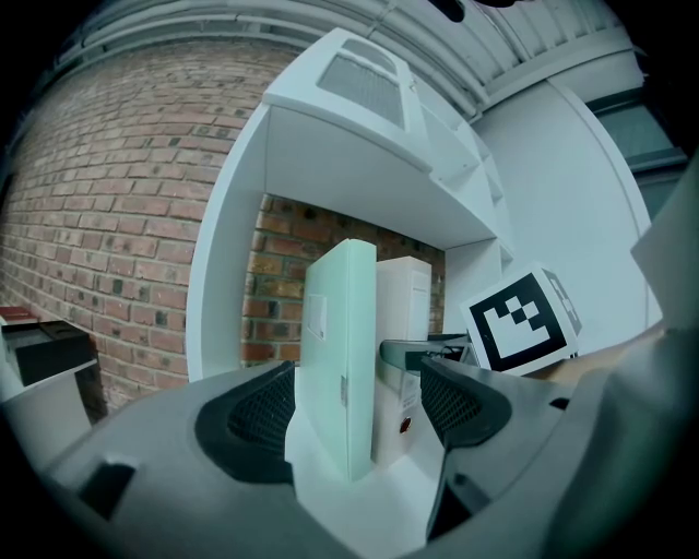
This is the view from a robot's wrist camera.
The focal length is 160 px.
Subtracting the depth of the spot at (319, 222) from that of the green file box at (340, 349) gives -32.1 cm.
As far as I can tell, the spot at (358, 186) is 33.1 cm from the camera.
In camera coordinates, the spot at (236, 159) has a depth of 13.0 cm.
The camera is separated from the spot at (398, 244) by 63.5 cm.
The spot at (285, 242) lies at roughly 44.0 cm from the camera.
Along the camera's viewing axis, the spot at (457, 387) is 5.3 cm out.
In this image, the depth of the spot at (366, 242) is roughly 17.7 cm.
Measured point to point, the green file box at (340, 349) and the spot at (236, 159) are 23.4 cm apart.
